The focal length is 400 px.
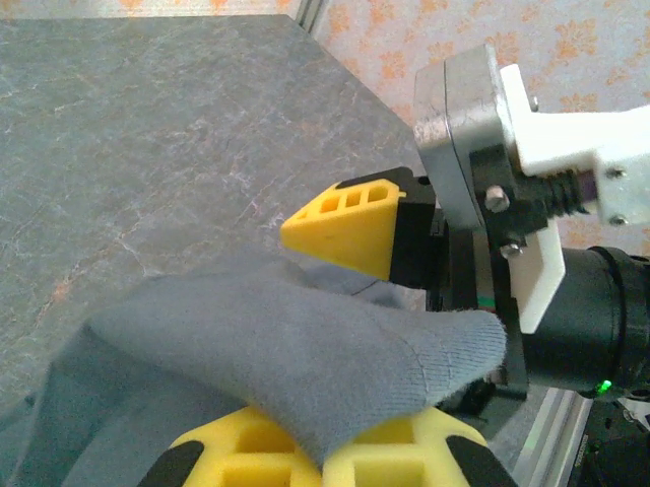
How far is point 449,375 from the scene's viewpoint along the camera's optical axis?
0.074m

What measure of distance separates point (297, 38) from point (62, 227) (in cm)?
53.6

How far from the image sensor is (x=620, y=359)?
13.6 centimetres

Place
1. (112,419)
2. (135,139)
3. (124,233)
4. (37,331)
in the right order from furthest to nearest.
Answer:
(135,139) → (124,233) → (37,331) → (112,419)

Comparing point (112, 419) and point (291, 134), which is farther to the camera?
point (291, 134)

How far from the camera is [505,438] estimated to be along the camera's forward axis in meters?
0.381

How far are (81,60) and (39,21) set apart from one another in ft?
0.246

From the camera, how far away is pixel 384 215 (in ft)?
0.591

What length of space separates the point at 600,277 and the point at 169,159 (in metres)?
0.392

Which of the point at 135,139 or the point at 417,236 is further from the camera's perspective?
the point at 135,139

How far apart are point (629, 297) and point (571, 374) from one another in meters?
0.034

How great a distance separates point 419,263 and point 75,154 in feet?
1.139

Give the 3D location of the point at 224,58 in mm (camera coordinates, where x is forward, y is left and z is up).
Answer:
(572, 137, 268)

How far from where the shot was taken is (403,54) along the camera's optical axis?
0.688 m

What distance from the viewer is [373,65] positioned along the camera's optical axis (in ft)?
2.408

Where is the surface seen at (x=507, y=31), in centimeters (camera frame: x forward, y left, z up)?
(57.5, -27.2, 30.9)

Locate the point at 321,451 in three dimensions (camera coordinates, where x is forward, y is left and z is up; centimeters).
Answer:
(6.1, 0.0, -3.2)

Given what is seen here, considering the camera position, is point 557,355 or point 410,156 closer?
point 557,355

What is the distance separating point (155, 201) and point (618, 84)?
1.933 ft

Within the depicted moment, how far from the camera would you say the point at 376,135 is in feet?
2.003

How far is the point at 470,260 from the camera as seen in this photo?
142 millimetres

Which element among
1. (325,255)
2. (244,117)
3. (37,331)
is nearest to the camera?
(325,255)

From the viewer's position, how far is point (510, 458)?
14.56 inches
